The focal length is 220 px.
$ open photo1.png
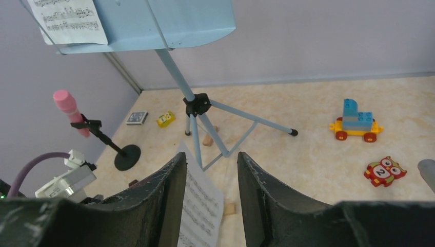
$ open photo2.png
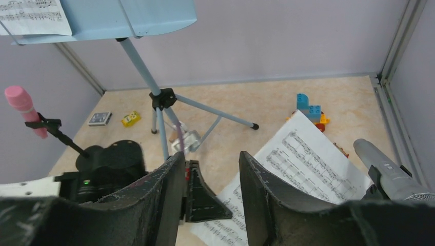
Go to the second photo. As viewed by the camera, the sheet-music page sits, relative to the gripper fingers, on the left.
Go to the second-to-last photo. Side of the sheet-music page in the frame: left.
